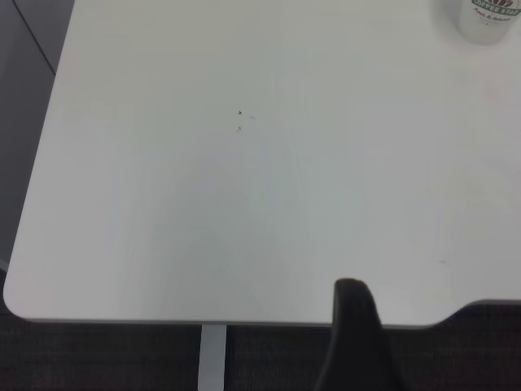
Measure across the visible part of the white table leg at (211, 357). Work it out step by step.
Actual size: about 6.1 cm
Edges: (199, 357), (225, 358)
Apparent size = sqrt((225 - 199)^2 + (358 - 357)^2) = 26 px
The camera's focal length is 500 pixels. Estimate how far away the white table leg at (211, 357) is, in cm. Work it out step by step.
Distance = focal length * actual size / apparent size = 500 * 6.1 / 26 = 117.3 cm
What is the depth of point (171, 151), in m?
0.55
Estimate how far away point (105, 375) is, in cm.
121.1
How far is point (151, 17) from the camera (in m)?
0.64
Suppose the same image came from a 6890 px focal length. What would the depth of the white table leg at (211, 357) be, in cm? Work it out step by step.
Distance = focal length * actual size / apparent size = 6890 * 6.1 / 26 = 1616.5 cm
